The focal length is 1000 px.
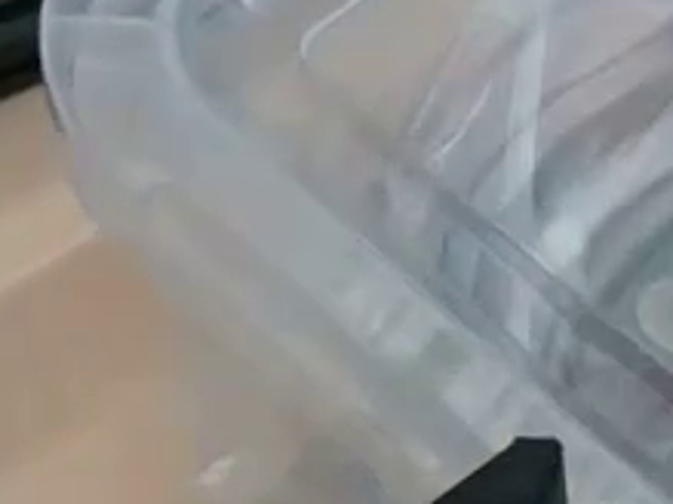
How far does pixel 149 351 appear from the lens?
291 mm

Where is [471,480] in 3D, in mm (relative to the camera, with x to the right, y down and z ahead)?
(12, 20, 88)

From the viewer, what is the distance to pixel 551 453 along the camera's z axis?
94mm

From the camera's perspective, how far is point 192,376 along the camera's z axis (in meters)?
0.289

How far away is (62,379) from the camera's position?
0.926 ft

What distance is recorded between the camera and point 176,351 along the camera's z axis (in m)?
0.292

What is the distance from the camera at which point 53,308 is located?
29.4 centimetres

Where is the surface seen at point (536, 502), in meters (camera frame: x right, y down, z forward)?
(0.017, 0.021, 0.082)

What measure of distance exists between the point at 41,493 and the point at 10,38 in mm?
145

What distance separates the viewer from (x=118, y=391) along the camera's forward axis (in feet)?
0.926

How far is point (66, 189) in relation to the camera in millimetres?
317

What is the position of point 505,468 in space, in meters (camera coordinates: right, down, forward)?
(0.016, 0.020, 0.091)

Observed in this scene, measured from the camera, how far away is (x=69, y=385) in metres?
0.281
